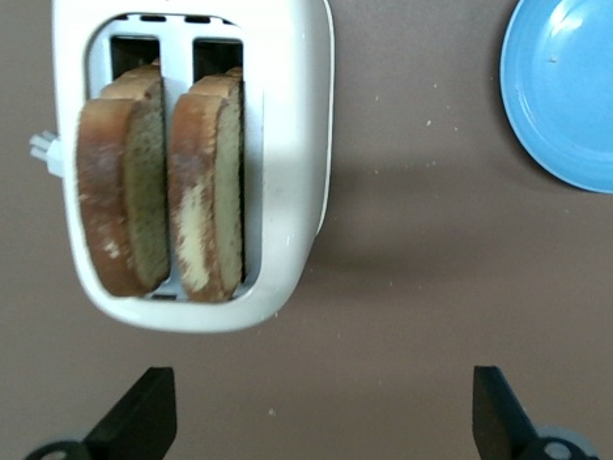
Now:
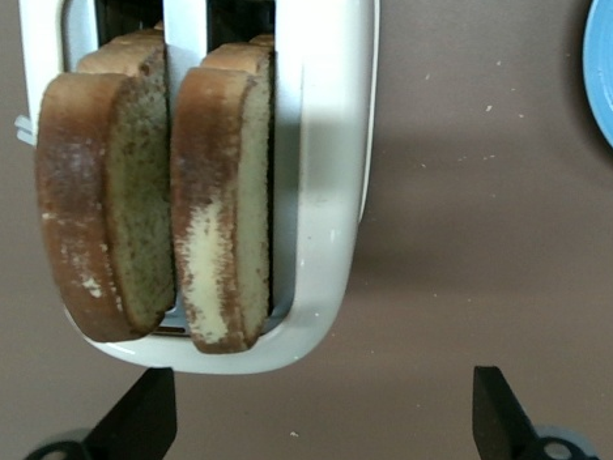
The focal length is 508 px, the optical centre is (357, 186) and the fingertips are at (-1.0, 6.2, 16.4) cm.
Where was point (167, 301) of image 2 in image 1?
[163, 271]
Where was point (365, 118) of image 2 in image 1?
[318, 132]
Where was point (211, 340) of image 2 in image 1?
[196, 288]
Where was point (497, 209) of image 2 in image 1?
[440, 208]
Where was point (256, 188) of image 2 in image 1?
[230, 181]
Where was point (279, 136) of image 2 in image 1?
[247, 145]
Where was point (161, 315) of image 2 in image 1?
[158, 282]
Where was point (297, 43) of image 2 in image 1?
[259, 75]
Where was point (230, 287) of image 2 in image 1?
[210, 246]
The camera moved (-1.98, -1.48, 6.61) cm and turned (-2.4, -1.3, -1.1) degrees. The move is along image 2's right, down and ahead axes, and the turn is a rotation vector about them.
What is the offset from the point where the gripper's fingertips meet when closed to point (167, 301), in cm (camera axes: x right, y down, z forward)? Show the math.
In image 1: (163, 271)
Lens distortion: small
Without the rotation = (163, 271) rotated by (2.4, 1.3, 1.1) degrees = (176, 245)
Parallax in y = 245 - 301 = -56 px
Pixels from centre = 245 - 186 = 59 px
Depth = (focal length * move down - pixels from centre * move ahead) / parallax = (508 * (-1.48) - 59 * 6.61) / (-56) = (-751.84 - 389.99) / (-56) = -1141.83 / (-56) = 20.4 cm
Right of the camera = (x - centre x) * depth / focal length = (167 - 357) * 20.4 / 508 = -7.6 cm
Down from the camera = (y - centre y) * depth / focal length = (301 - 186) * 20.4 / 508 = 4.6 cm
Offset = (right, down, depth) - fingertips = (-7.6, 4.6, 20.4) - (-1.0, 6.2, 16.4) = (-6.6, -1.6, 4.0) cm
Would closing now pinch that exact spot? no
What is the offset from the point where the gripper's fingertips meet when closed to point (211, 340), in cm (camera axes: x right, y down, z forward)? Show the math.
In image 1: (196, 288)
Lens distortion: small
Without the rotation = (196, 288) rotated by (2.4, 1.3, 1.1) degrees = (208, 262)
Parallax in y = 262 - 340 = -78 px
Pixels from centre = 262 - 186 = 76 px
Depth = (focal length * move down - pixels from centre * move ahead) / parallax = (508 * (-1.48) - 76 * 6.61) / (-78) = (-751.84 - 502.36) / (-78) = -1254.2 / (-78) = 16.1 cm
Right of the camera = (x - centre x) * depth / focal length = (211 - 357) * 16.1 / 508 = -4.6 cm
Down from the camera = (y - centre y) * depth / focal length = (340 - 186) * 16.1 / 508 = 4.9 cm
Offset = (right, down, depth) - fingertips = (-4.6, 4.9, 16.1) - (-1.0, 6.2, 16.4) = (-3.6, -1.3, -0.3) cm
Would closing now pinch that exact spot? maybe
